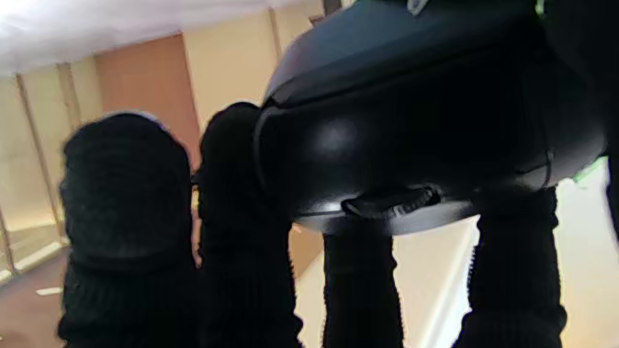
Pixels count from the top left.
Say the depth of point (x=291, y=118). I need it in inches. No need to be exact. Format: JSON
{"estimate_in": 4}
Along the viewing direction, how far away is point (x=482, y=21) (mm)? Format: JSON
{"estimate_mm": 91}
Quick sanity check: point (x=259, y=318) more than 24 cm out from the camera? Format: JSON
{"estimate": false}
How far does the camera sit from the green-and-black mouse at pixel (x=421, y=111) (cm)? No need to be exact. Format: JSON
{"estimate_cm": 10}
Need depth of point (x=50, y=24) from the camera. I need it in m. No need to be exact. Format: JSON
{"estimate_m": 0.55}
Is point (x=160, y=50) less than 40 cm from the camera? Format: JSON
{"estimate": false}
